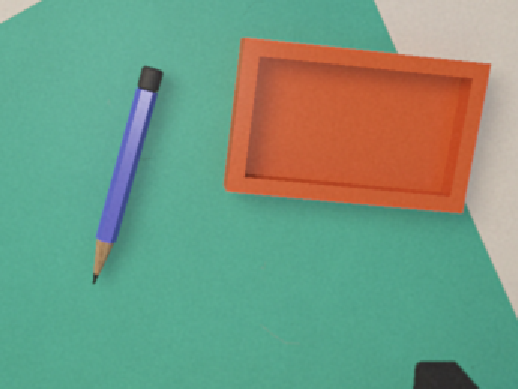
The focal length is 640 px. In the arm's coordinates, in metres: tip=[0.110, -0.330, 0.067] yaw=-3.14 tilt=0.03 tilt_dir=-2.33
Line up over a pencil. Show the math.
Pencil: at (126, 164)
Going straight down, the gripper lands at: (158, 186)
Error right in the picture: about -0.012 m
Error up in the picture: about 0.010 m
Picture right, in the arm's axes = (cos(yaw), sin(yaw)) = (cos(-3.14), sin(-3.14)) = (-1.000, -0.002)
Picture up, in the arm's axes = (-sin(yaw), cos(yaw)) = (0.002, -1.000)
Move = error right * picture right + error up * picture up = -0.012 * (-1.000, -0.002) + 0.010 * (0.002, -1.000) = (0.012, -0.010) m
Goal = tip + move = (0.110, -0.330) + (0.012, -0.010) = (0.122, -0.340) m
Distance to move = sqrt(0.012^2 + (-0.010)^2) = 0.016 m
Lined up already (within 0.02 m)? 0.016 < 0.02, so yes
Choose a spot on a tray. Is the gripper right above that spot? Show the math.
Tray: at (353, 125)
Going straight down, the gripper lands at: (158, 186)
Error right in the picture: about 0.076 m
Error up in the picture: about 0.024 m
Picture right, in the arm's axes = (cos(yaw), sin(yaw)) = (cos(-3.14), sin(-3.14)) = (-1.000, -0.002)
Picture up, in the arm's axes = (-sin(yaw), cos(yaw)) = (0.002, -1.000)
Move = error right * picture right + error up * picture up = 0.076 * (-1.000, -0.002) + 0.024 * (0.002, -1.000) = (-0.076, -0.024) m
Goal = tip + move = (0.110, -0.330) + (-0.076, -0.024) = (0.034, -0.354) m
Distance to move = sqrt((-0.076)^2 + (-0.024)^2) = 0.080 m
Lined up (within 0.02 m)? 0.080 >= 0.02, so no
